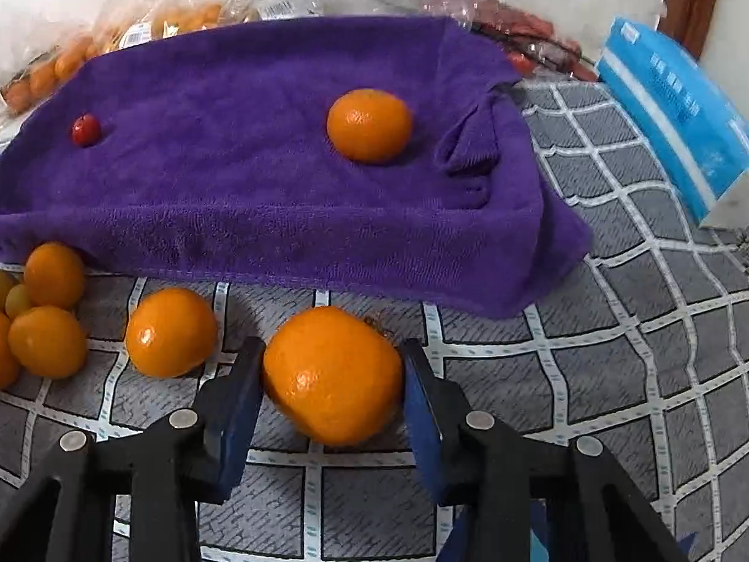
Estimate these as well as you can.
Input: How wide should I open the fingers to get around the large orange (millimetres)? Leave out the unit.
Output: 42
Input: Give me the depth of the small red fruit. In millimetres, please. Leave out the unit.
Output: 221
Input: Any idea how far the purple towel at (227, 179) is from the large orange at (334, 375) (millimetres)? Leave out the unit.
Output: 131
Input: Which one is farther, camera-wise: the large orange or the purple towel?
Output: purple towel
